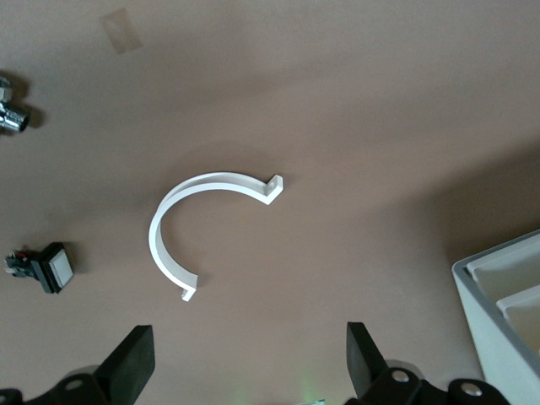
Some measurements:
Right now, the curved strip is 201 mm from the gripper tips.
